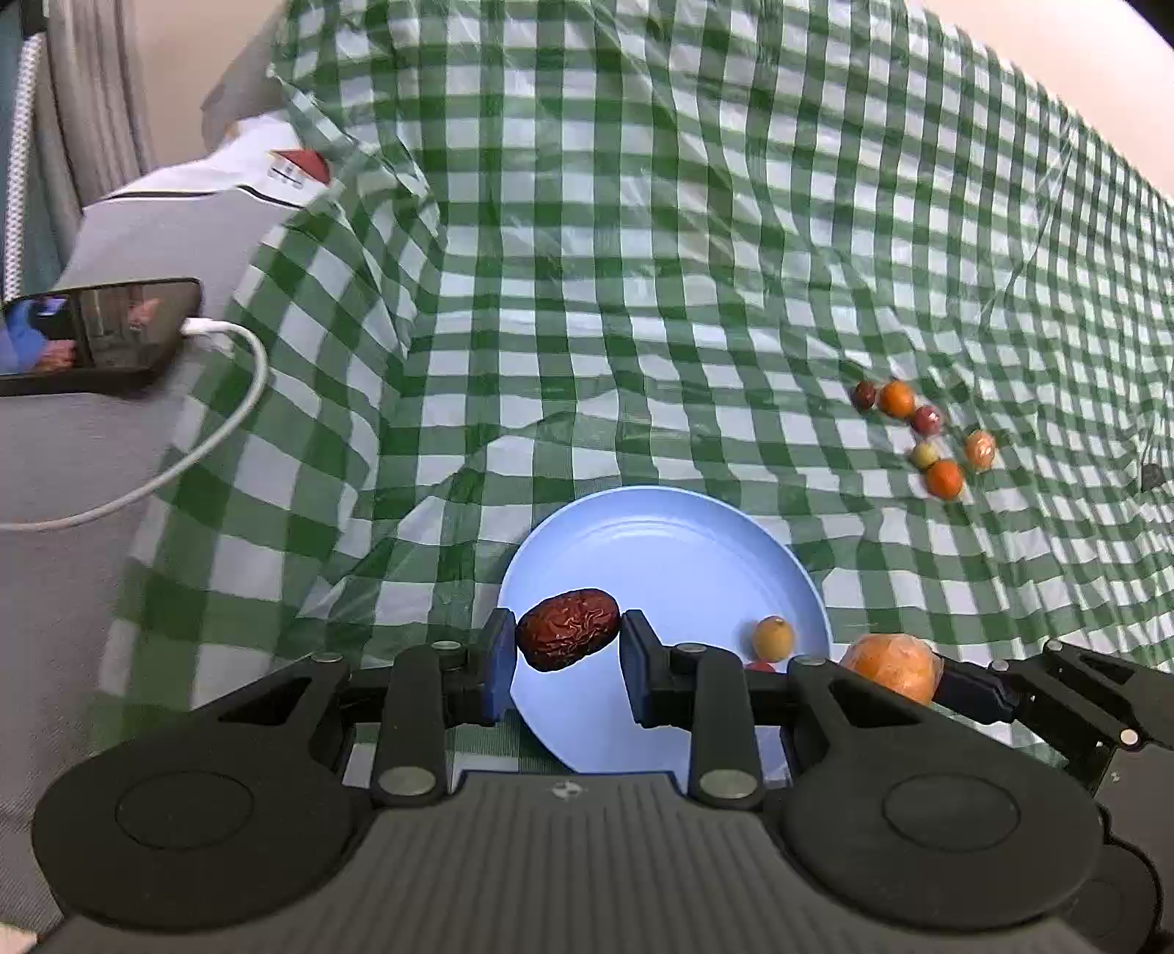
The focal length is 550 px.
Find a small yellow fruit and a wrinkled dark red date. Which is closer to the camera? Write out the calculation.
Small yellow fruit: pixel (772, 637), depth: about 29.5 cm
Wrinkled dark red date: pixel (569, 627), depth: about 13.6 cm
Compare the depths: 13.6 < 29.5
Closer: wrinkled dark red date
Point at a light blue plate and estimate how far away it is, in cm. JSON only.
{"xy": [674, 555], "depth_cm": 34.3}
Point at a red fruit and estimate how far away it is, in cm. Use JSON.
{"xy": [927, 422], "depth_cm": 45.3}
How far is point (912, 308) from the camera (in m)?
0.556
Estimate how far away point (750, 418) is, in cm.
44.4
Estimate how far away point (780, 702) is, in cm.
9.0
